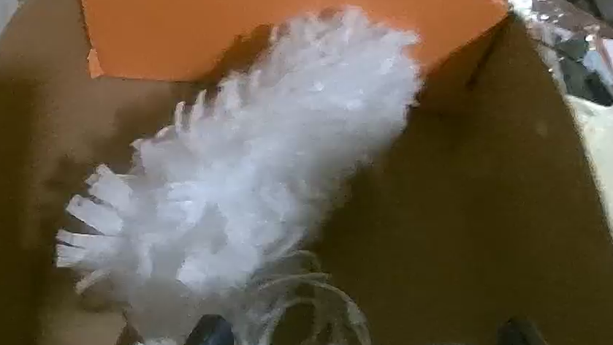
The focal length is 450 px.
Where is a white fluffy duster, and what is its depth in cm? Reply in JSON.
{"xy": [227, 192], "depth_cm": 15.4}
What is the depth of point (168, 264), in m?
0.139
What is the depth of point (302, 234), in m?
0.179
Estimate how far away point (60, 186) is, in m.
0.198
